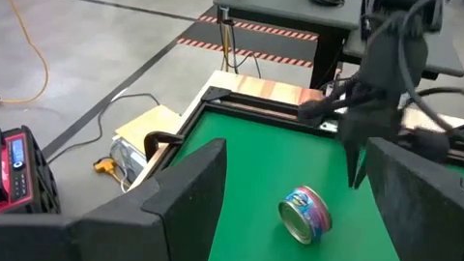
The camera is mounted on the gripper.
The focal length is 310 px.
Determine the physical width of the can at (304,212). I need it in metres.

0.078 m

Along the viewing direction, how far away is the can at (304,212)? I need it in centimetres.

47.0 cm

